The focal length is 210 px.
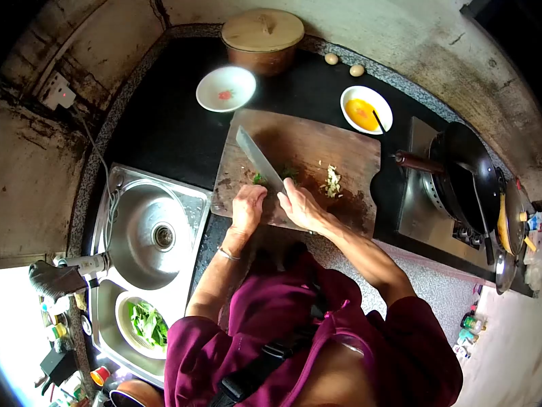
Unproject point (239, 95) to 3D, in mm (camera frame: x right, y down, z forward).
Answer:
(-95, -321, 556)

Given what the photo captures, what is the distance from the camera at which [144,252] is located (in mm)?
691

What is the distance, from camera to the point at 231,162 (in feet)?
1.686

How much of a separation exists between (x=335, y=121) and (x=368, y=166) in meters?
0.206

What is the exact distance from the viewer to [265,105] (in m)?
0.569

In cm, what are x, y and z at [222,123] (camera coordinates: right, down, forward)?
(-17.2, -28.0, 67.2)

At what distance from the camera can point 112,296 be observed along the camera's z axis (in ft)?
1.945

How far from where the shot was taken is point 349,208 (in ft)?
1.650

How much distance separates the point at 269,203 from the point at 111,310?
31.04 inches

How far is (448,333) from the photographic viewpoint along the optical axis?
121.8cm

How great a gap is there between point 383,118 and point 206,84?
1.824 ft

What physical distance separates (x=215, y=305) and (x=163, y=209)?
474 mm

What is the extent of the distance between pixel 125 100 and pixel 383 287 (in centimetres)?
96.7

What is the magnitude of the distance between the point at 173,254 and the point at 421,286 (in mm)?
1803

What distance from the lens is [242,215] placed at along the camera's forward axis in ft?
1.447

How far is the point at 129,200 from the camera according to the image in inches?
26.37

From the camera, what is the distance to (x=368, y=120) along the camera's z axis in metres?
0.541

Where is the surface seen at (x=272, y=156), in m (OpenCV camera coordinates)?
(0.004, -0.120, 0.520)
